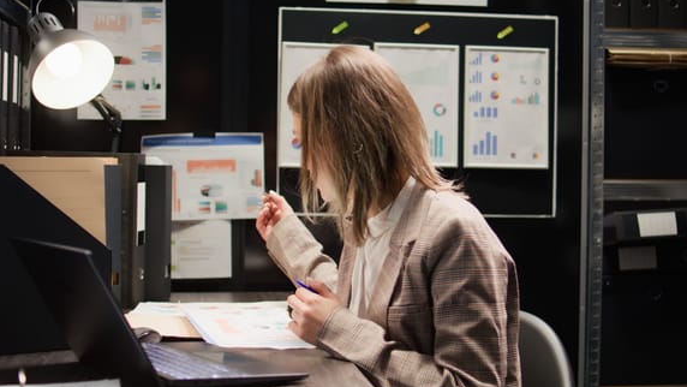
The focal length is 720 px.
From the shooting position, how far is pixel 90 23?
2.08 m

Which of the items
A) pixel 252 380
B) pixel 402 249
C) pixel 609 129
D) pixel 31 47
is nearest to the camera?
pixel 252 380

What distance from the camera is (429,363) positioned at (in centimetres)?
108

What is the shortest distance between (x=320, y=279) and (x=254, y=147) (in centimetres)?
68

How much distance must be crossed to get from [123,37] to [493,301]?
148 centimetres

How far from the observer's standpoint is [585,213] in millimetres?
2193

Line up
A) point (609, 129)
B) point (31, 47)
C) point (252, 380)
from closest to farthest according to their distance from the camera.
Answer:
1. point (252, 380)
2. point (31, 47)
3. point (609, 129)

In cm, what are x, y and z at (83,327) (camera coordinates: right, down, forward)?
(-33, 17, 92)

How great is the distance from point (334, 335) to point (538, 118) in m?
1.37

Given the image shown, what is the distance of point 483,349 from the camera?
3.46 ft

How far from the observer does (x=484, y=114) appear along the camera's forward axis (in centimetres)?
222

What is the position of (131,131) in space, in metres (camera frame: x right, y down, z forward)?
(-0.62, -0.18, 2.11)

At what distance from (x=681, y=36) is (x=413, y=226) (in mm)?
1432

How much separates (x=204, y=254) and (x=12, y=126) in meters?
0.63

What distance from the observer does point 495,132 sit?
2.22 meters

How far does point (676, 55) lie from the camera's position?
7.08ft

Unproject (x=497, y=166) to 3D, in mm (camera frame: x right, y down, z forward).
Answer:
(476, -83, 2213)

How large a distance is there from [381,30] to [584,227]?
866 millimetres

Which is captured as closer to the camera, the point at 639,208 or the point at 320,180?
the point at 320,180

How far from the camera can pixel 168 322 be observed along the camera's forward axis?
133 cm

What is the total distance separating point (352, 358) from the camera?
1.08m

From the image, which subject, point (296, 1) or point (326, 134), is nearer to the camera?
point (326, 134)
